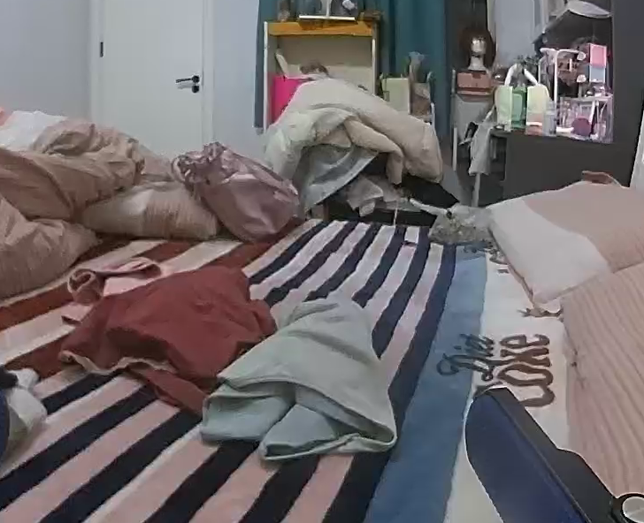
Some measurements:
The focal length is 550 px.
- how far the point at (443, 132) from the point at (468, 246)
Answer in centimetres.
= 177.1
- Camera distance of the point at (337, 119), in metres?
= 1.930
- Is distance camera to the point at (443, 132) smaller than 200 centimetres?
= nope
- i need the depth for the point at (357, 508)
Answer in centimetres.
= 43.0
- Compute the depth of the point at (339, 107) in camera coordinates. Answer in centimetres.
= 193.7
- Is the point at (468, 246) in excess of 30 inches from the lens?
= yep
